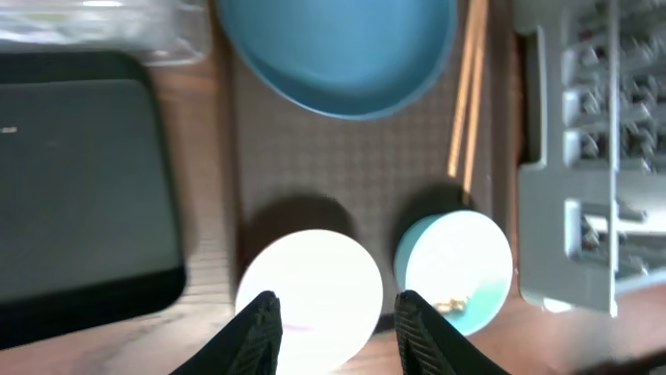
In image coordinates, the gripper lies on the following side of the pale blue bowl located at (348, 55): left.
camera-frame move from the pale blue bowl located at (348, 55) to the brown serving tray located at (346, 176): 2 mm to the left, 113 mm down and 9 mm forward
